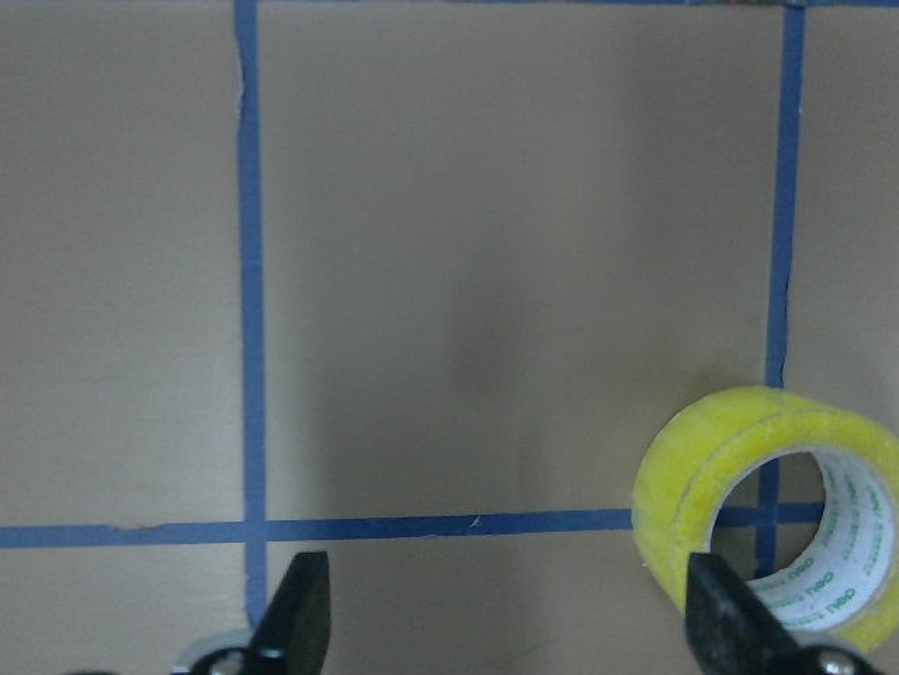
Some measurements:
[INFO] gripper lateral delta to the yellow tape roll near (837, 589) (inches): right 6.2
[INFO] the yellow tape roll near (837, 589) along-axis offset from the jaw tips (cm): 12.2
